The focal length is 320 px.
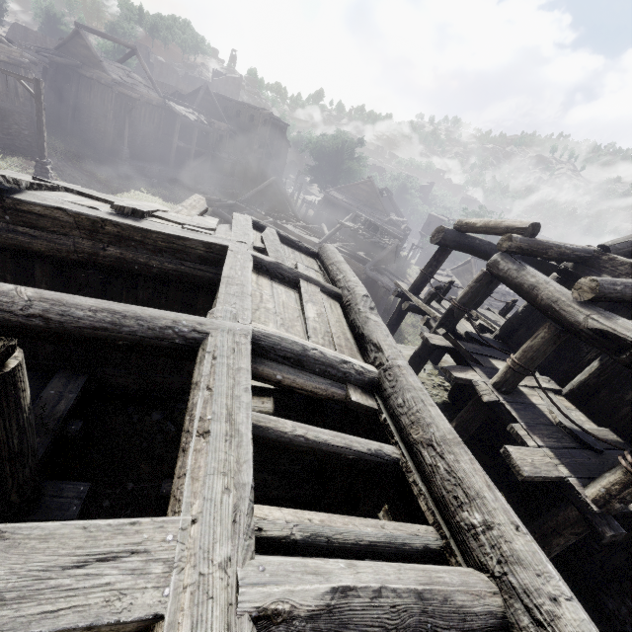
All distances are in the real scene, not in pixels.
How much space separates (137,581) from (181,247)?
174 inches

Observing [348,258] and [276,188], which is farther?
[276,188]

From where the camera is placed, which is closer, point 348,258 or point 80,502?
point 80,502

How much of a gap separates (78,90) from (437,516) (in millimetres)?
41006

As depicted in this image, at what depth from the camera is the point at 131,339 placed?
9.08ft

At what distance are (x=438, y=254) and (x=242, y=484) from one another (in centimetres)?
928

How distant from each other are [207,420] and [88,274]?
4.07m

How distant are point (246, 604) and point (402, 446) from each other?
7.13ft

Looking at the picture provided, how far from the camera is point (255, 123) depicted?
42281 millimetres

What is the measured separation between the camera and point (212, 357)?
2.69 meters

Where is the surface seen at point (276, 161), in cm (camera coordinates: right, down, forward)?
(-660, -2552, 5219)

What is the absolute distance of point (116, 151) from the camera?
29.6m

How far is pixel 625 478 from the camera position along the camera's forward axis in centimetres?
421

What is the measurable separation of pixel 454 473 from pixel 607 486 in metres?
3.46

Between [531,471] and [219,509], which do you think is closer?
[219,509]

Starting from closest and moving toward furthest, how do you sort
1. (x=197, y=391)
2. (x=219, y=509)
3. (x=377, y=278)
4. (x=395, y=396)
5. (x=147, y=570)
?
(x=147, y=570) → (x=219, y=509) → (x=197, y=391) → (x=395, y=396) → (x=377, y=278)

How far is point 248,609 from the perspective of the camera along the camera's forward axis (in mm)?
1381

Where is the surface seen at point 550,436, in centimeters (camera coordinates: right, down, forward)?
(413, 213, 556)

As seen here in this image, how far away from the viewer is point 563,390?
7219 millimetres

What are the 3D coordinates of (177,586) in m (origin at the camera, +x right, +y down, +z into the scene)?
(-0.60, 1.17, 1.37)

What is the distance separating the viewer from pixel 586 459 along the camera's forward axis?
206 inches

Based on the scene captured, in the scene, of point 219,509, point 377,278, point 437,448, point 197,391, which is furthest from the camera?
point 377,278

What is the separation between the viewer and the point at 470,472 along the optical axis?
268 centimetres
